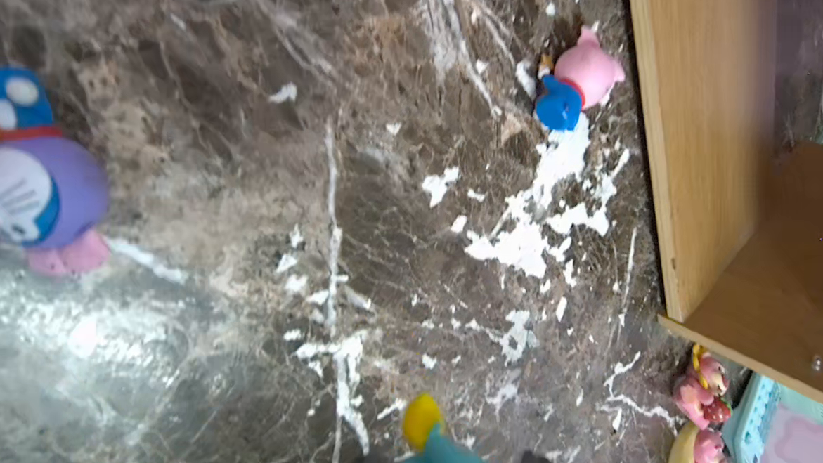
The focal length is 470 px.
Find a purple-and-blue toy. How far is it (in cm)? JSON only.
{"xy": [33, 182], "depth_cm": 11.5}
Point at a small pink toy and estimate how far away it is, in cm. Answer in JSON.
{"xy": [586, 73], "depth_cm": 23.3}
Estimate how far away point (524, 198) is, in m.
0.261
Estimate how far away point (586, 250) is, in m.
0.309
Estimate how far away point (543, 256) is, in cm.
28.3
